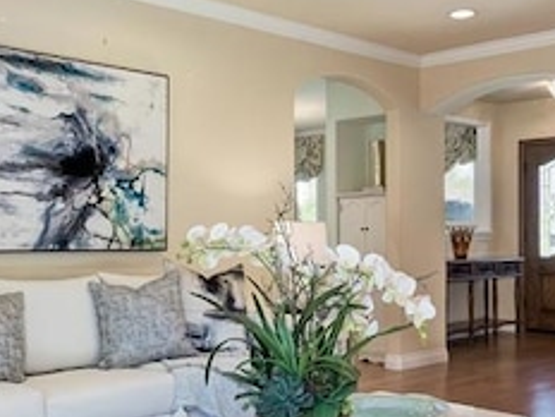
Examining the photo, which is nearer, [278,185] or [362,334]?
[362,334]

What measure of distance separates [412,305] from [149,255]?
256 cm

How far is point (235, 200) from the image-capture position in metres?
5.04

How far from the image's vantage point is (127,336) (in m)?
3.60

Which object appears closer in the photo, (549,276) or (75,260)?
(75,260)

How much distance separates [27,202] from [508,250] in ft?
20.7

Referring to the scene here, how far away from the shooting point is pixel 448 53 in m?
6.38

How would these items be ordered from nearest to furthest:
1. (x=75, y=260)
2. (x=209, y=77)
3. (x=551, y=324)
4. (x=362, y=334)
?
(x=362, y=334) < (x=75, y=260) < (x=209, y=77) < (x=551, y=324)

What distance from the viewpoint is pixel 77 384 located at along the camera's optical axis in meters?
3.16

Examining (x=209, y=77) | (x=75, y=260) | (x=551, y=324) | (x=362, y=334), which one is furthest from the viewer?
(x=551, y=324)

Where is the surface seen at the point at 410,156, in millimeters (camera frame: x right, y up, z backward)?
(1092, 415, -6462)

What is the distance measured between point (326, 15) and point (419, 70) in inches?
64.3

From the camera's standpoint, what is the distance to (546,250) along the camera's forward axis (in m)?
8.66

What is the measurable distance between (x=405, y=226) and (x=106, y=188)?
9.50 feet

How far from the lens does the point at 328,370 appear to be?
2.17 m

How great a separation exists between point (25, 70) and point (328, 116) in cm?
484

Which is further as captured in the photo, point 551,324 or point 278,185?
point 551,324

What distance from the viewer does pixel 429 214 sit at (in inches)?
260

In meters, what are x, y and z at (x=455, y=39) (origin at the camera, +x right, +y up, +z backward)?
(1.34, 1.26, -5.96)

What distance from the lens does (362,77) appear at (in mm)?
6047

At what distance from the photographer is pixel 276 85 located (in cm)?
536

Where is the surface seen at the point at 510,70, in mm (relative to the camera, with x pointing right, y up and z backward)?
(1768, 1036, -6010)

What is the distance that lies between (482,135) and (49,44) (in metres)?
5.91
